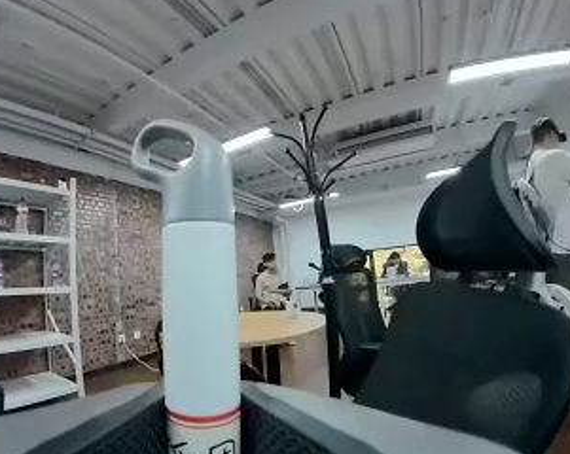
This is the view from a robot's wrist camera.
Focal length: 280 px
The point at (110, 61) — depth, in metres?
2.03 metres.
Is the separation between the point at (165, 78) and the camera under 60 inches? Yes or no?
No.
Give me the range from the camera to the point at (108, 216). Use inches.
118 inches.
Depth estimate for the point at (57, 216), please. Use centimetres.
234 centimetres.
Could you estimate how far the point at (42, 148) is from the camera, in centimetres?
222 centimetres.
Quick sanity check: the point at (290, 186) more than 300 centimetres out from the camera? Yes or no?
Yes.
